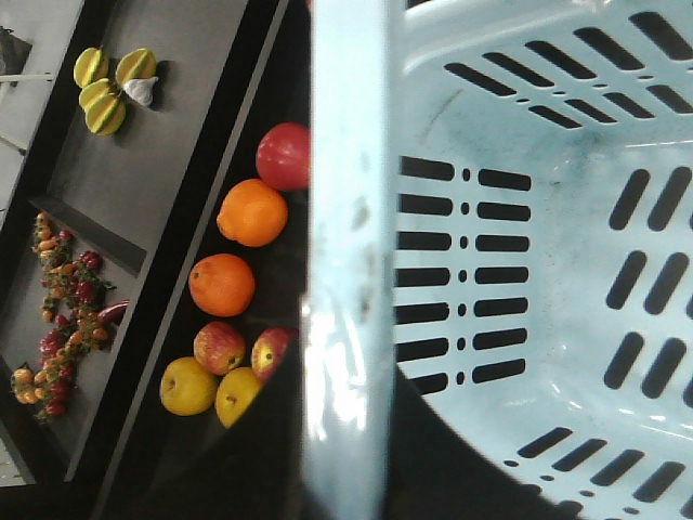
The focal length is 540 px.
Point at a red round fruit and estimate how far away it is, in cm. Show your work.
Pixel: (283, 161)
Opposite edges: (283, 122), (283, 190)
Span in the image = 190 − 122 = 68 px
Real span ≈ 8.8 cm
Distance = focal length × real span ÷ span in the image = 540 × 8.8 ÷ 68 = 69.9 cm
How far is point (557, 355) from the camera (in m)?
0.302
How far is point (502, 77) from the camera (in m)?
0.216
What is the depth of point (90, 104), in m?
1.178
